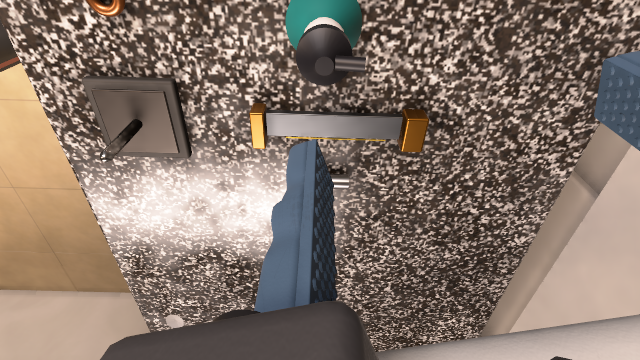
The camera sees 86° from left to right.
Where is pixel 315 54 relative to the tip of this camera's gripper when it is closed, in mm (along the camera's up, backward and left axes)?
(59, -46, 5)

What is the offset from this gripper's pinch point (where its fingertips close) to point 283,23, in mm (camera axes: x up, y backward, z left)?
(150, -212, 40)

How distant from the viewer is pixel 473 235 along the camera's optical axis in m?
0.525

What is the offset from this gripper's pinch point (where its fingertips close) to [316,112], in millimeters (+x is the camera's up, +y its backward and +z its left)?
(71, -265, 7)

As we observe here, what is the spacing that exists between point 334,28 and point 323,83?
30mm

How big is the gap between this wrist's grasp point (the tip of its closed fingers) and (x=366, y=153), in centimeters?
30.9

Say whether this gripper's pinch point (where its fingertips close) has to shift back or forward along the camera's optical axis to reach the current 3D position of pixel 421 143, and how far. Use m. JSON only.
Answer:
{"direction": "forward", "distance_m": 0.261}

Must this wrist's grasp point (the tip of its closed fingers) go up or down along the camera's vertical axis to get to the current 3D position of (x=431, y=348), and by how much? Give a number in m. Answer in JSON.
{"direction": "down", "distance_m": 0.033}

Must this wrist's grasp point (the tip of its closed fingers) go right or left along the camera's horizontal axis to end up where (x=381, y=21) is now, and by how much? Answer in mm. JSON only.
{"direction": "right", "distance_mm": 59}

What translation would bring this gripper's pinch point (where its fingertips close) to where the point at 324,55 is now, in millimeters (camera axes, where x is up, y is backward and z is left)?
(57, -43, 0)

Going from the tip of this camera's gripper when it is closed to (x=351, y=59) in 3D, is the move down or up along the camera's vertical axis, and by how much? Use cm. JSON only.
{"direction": "up", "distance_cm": 5.6}

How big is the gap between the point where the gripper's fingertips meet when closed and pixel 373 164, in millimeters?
320

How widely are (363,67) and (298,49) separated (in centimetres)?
3.8

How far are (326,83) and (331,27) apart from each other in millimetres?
30

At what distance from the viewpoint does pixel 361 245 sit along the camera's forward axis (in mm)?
539

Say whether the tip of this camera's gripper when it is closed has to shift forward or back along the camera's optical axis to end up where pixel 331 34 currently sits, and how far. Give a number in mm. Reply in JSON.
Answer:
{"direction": "forward", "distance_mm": 48}

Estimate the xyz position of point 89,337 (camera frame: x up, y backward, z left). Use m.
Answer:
(-0.857, -1.876, 1.255)

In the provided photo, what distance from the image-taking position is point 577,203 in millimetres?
535

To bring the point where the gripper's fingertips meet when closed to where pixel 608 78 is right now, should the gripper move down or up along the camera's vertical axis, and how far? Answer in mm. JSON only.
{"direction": "up", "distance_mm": 25}

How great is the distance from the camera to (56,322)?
1.939m
